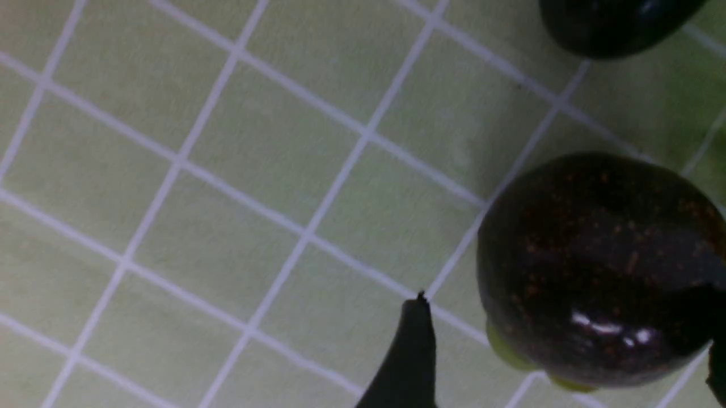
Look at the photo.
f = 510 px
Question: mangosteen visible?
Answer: Yep

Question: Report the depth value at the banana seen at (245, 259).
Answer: Can't see any banana

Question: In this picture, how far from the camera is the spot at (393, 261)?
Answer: 179 millimetres

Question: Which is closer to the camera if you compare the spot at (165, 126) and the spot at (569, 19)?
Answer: The spot at (569, 19)

